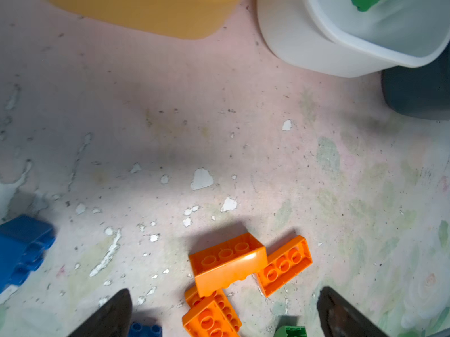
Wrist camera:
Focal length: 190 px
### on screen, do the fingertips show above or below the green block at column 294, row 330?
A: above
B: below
A

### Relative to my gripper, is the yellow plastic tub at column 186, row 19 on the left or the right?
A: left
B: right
A

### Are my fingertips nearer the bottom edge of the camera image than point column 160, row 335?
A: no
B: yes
A

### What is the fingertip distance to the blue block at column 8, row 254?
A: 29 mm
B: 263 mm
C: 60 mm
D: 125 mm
D

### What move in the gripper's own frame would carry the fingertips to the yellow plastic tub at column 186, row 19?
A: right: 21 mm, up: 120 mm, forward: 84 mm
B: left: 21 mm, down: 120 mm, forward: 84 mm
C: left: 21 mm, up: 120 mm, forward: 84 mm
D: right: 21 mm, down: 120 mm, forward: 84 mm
C

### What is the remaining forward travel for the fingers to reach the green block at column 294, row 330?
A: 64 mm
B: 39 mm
A

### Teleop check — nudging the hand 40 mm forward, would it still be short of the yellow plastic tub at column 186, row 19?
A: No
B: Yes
B

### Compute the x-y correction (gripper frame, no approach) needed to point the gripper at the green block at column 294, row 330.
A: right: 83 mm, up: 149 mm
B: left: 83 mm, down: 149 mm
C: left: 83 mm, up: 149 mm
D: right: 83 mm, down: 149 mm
D

